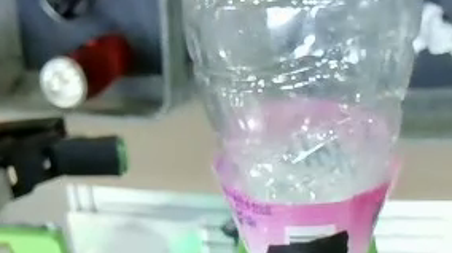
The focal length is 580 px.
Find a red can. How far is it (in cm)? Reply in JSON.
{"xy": [78, 75], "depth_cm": 56.6}
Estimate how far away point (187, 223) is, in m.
0.900
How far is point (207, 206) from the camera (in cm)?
88.5
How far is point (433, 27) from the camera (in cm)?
56.2
